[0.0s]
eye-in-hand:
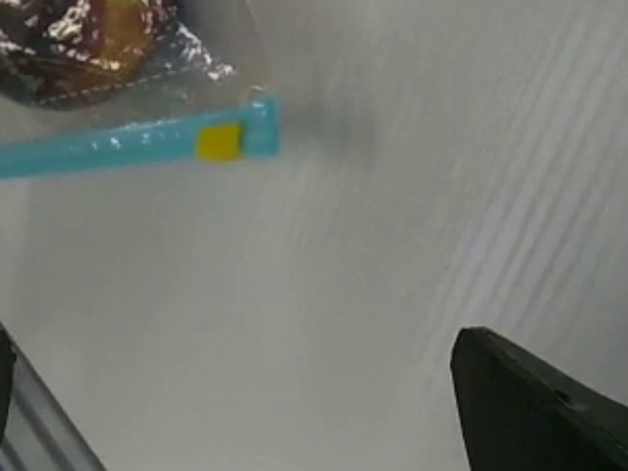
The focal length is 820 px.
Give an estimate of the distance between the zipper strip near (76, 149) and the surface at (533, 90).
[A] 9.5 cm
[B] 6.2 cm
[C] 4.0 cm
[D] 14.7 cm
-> [D] 14.7 cm
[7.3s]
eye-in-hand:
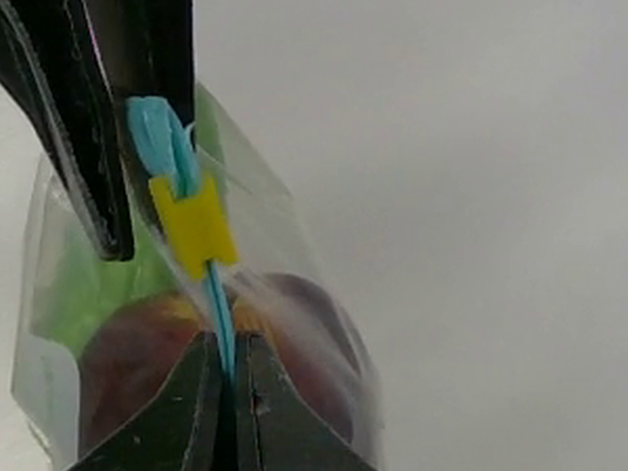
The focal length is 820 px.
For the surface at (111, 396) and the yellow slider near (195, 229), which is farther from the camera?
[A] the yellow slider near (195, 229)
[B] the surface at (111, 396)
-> [B] the surface at (111, 396)
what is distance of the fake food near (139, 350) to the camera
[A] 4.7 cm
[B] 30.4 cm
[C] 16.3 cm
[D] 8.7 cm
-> [C] 16.3 cm
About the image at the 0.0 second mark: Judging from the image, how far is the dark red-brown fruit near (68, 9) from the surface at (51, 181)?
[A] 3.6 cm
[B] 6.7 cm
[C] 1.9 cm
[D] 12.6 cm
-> [D] 12.6 cm
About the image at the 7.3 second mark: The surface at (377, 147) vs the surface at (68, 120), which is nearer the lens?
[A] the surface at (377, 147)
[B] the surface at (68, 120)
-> [B] the surface at (68, 120)
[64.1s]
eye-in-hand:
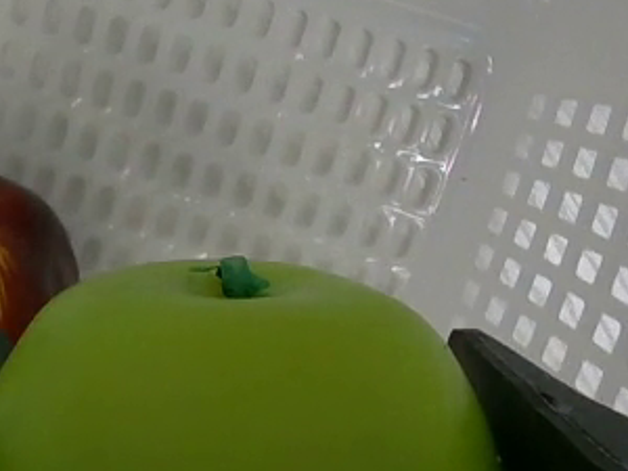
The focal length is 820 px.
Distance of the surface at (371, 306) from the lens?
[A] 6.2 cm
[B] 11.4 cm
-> [B] 11.4 cm
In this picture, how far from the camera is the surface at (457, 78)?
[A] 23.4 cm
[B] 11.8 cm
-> [A] 23.4 cm
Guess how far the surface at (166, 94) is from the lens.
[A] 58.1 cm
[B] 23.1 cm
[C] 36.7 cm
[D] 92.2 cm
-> [B] 23.1 cm
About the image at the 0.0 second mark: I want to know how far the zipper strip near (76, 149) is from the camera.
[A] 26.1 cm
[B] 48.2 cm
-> [A] 26.1 cm
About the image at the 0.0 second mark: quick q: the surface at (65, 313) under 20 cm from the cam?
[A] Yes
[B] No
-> [B] No
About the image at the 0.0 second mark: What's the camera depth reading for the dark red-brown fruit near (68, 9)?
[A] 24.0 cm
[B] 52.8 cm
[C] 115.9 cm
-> [A] 24.0 cm
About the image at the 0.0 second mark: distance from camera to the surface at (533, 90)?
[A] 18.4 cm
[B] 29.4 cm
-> [A] 18.4 cm
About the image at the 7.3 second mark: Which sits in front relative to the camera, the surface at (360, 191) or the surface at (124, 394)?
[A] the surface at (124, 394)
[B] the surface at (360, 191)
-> [A] the surface at (124, 394)
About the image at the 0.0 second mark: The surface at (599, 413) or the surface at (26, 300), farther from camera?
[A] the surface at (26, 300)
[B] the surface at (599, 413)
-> [A] the surface at (26, 300)
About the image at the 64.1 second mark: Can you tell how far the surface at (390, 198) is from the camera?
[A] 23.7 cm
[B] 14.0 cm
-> [A] 23.7 cm
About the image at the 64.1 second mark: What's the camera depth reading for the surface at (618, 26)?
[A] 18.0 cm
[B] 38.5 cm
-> [A] 18.0 cm
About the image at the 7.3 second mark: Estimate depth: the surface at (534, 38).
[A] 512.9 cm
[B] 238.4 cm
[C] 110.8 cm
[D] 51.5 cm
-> [D] 51.5 cm
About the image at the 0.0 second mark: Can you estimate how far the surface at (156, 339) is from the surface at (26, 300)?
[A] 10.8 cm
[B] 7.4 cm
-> [A] 10.8 cm
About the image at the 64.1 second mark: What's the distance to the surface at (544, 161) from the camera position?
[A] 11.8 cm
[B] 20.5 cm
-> [B] 20.5 cm
